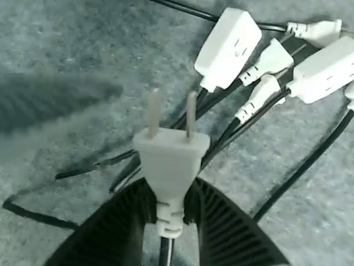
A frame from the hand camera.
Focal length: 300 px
Of the white two-prong plug near [170, 149] and the grey carpet near [52, 32], the camera is closer to the white two-prong plug.
Of the point at [283, 162] and the outlet sockets near [228, 40], the camera is closer to the outlet sockets near [228, 40].
The distance between the camera and the point at [337, 13] comes out to 22.4 cm.
From the lens, the point at [74, 154] is about 22.6 cm away.
The point at [325, 183] is at a depth of 23.0 cm.
Judging by eye, the point at [173, 41] is 22.2 cm from the camera.
The estimated depth of the point at [291, 60] from the camera is 21.5 cm.
Seen from the camera, the point at [166, 98] lies at a depth of 22.4 cm.
